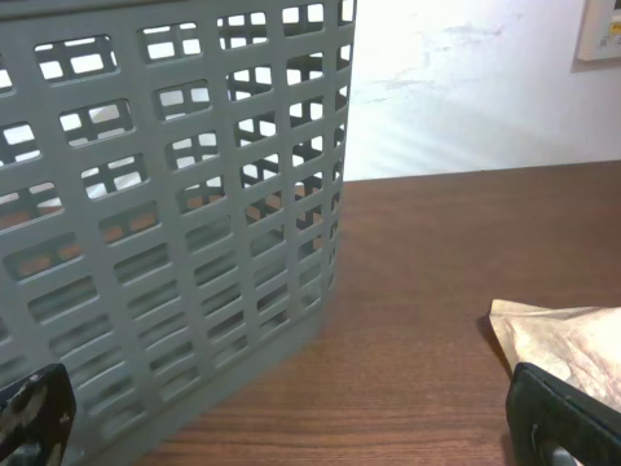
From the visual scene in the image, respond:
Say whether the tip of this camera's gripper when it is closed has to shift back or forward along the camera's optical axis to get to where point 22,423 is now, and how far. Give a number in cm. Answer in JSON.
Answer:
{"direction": "back", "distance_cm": 2.1}

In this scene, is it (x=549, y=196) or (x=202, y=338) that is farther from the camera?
(x=549, y=196)

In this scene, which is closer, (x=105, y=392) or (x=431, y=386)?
(x=105, y=392)

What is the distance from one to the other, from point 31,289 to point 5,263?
15 mm

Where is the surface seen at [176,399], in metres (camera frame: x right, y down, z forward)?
(-0.084, 0.104, 0.258)

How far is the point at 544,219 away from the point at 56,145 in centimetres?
49.1

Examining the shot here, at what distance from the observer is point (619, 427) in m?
0.07

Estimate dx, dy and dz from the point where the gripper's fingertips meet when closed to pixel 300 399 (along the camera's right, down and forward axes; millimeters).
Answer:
(-3, 82, 199)

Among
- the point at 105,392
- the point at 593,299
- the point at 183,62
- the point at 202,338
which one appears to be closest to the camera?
the point at 183,62

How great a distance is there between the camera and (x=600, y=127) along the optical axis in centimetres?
58.4

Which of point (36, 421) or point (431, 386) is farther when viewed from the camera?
point (431, 386)

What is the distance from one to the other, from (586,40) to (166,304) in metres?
0.59

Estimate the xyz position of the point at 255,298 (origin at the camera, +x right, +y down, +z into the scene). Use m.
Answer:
(-0.035, 0.041, 0.261)

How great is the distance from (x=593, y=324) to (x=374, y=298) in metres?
0.17

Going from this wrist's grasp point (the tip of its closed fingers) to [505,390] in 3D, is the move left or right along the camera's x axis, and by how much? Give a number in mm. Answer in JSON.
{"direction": "right", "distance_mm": 136}

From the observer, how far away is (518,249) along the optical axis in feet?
1.43

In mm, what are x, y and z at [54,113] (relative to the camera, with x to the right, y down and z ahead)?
(-88, -41, 140)

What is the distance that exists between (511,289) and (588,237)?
0.432 feet

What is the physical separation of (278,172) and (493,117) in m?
0.46

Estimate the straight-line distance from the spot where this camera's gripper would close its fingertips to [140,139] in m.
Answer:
0.12

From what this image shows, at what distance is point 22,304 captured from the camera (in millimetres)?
161

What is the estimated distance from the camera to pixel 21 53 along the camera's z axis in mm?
126

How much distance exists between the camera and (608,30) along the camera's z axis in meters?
0.52

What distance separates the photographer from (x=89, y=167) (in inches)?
6.14

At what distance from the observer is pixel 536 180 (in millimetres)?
574

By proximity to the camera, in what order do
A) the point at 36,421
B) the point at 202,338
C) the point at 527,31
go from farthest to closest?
the point at 527,31 → the point at 202,338 → the point at 36,421

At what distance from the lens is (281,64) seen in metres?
0.20
